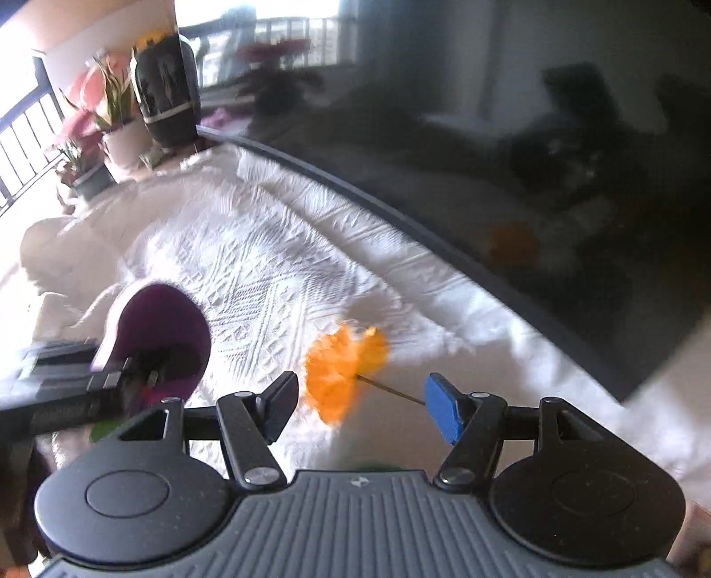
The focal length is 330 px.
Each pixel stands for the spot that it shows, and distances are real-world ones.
Q1. How far is point (313, 279) from point (193, 172)?
A1. Approx. 296 mm.

Q2. Distance of point (624, 314) relative to point (513, 122)?
A2. Approx. 117 mm.

Q3. Is point (313, 279) nearer the camera than point (624, 314) is? Reply YES or NO.
A3. NO.

Q4. Pick the farther one: point (292, 319) or point (113, 87).
A4. Point (113, 87).

